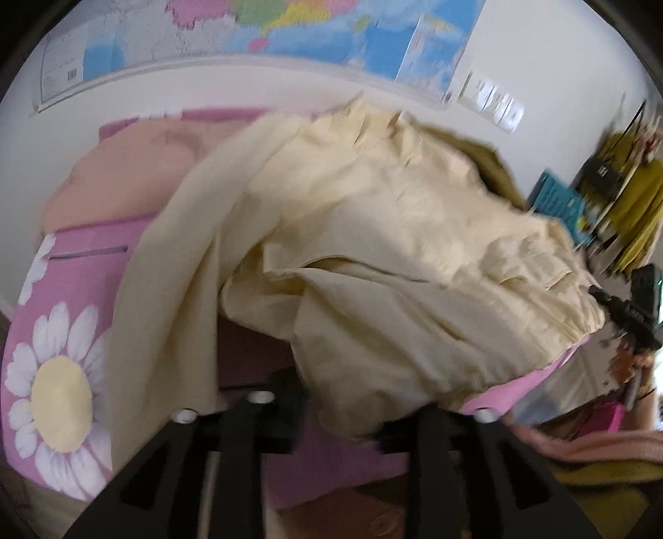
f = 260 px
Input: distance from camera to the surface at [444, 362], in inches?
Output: Relative to the camera, the surface at [444, 362] sits at a depth of 3.0 in.
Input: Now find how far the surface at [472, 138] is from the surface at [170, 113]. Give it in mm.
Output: The distance from the surface at [170, 113] to the surface at [472, 138] is 729 mm.
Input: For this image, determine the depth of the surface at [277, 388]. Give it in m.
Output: The camera sees the surface at [277, 388] at a depth of 0.082 m.
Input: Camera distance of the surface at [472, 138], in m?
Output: The surface at [472, 138] is at a depth of 0.541 m.
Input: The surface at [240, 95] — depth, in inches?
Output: The camera is separated from the surface at [240, 95] by 13.8 in.
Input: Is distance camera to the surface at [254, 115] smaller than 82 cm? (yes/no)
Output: yes
